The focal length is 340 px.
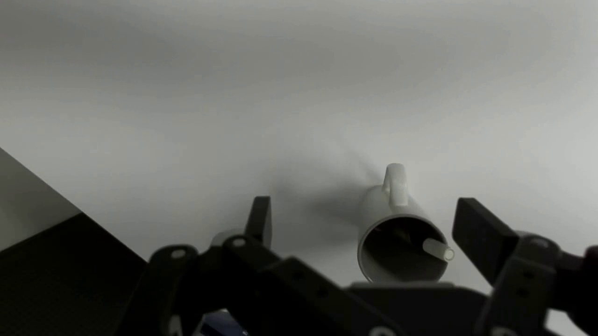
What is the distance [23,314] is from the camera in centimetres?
62.3

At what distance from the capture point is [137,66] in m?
0.446

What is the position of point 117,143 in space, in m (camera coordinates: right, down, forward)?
(-0.255, -0.036, 0.476)

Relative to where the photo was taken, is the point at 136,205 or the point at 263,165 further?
the point at 136,205

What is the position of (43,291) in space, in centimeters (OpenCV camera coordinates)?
(-50.3, 23.8, 67.0)

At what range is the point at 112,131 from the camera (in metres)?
0.472

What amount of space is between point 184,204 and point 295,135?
18.8 cm

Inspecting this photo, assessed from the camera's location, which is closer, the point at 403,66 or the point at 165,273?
the point at 165,273

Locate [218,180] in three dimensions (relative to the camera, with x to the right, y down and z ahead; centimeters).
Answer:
(-11.3, 1.5, 46.9)

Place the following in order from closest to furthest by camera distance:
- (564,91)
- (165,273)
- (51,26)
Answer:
(165,273) < (564,91) < (51,26)

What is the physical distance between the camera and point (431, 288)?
3.82 inches

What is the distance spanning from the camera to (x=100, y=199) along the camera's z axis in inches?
19.71

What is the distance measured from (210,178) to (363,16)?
11.11 inches

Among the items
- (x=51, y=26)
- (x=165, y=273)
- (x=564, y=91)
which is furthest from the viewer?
(x=51, y=26)

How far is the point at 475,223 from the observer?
0.464ft

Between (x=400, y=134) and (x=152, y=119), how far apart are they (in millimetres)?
325

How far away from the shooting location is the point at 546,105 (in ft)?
1.292

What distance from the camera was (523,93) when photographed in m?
0.394

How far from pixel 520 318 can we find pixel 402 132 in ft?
1.197

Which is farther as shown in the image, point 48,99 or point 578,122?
point 48,99

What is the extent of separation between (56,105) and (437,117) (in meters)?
0.506

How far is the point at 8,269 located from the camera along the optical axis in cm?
66.2

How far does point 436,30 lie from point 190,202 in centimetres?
38.3
